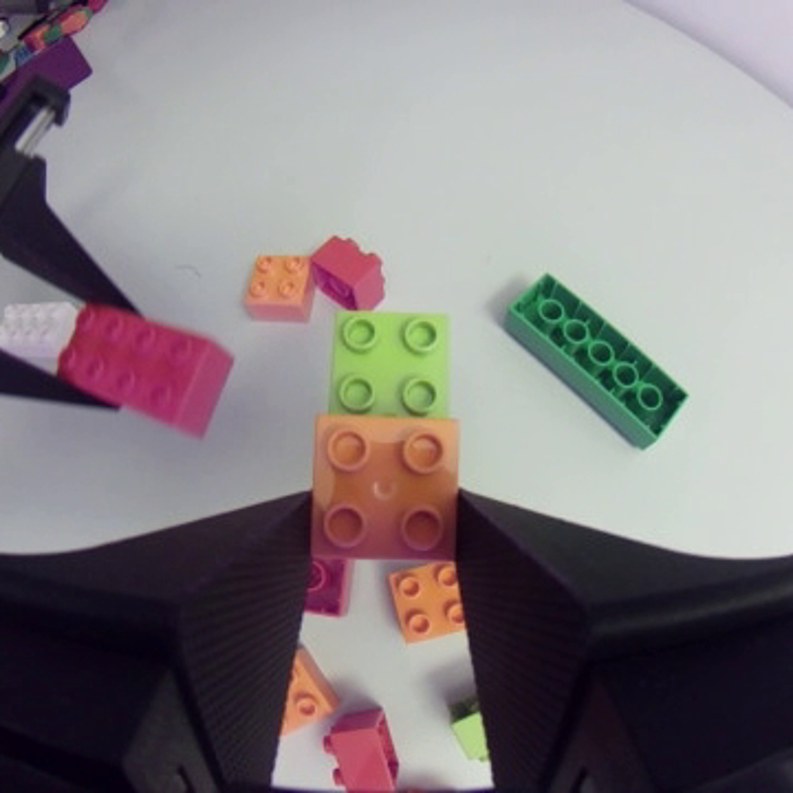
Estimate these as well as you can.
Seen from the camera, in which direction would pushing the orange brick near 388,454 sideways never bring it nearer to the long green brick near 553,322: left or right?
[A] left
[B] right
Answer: [A]
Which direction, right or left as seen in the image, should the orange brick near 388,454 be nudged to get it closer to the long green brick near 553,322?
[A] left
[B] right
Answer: [B]
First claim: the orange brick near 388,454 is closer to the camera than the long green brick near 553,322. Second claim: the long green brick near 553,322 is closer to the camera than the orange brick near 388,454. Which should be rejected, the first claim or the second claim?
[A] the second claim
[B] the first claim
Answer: [A]
